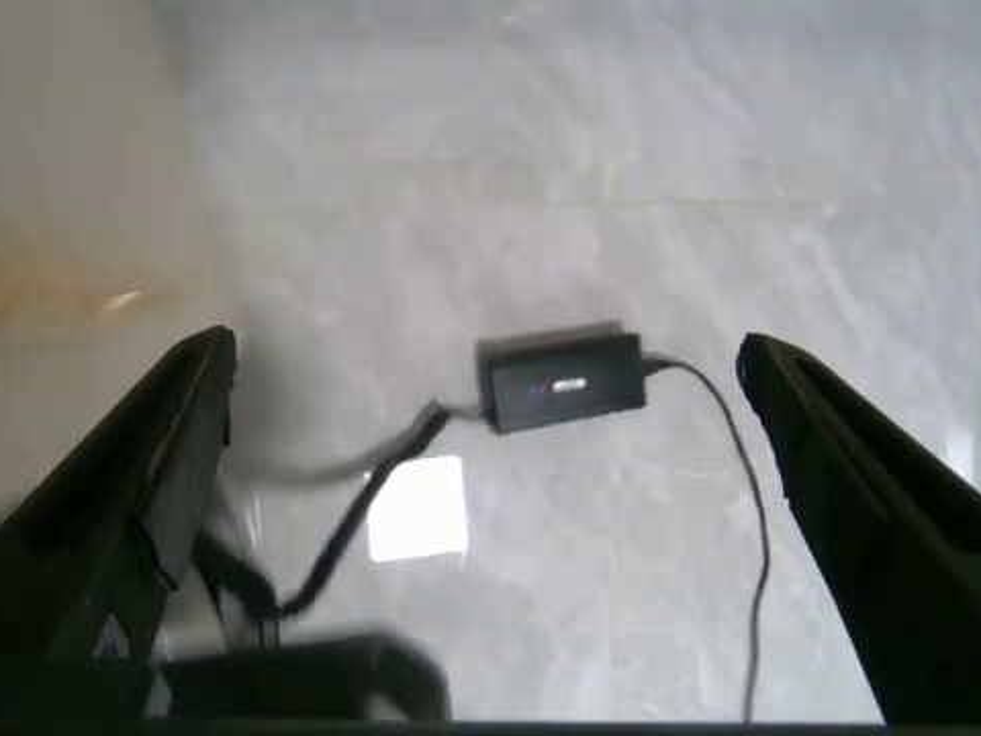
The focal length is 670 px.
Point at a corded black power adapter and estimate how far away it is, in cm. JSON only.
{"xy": [571, 379], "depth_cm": 81.6}
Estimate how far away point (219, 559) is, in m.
0.607
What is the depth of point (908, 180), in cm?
92.6
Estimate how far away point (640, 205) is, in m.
0.871
